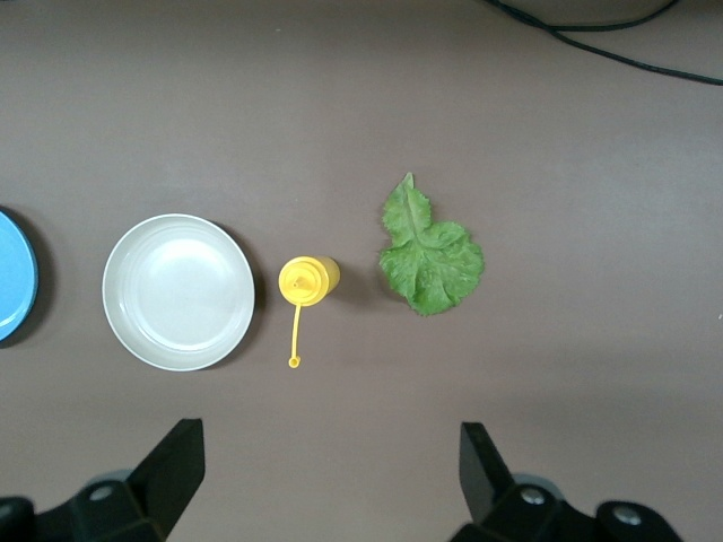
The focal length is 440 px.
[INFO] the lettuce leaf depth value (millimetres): 533
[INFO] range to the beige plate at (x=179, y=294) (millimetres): 564
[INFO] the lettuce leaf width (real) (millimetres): 145
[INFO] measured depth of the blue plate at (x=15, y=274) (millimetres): 579
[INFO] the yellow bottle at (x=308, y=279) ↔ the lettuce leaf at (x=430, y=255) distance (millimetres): 187
